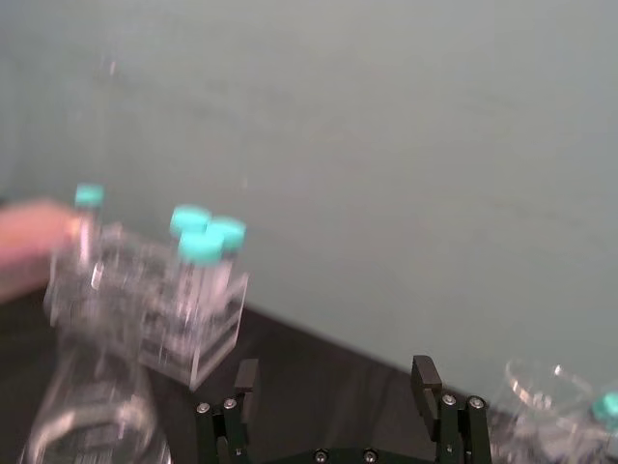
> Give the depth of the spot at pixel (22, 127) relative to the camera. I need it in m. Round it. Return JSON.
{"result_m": 0.88}
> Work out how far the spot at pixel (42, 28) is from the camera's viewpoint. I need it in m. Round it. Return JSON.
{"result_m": 0.78}
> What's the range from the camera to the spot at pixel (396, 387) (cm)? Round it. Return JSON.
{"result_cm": 60}
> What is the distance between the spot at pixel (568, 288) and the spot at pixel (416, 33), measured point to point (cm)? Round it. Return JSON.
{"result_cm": 47}
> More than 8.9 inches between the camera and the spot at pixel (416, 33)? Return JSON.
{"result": true}
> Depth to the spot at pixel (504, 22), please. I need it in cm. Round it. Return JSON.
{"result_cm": 52}
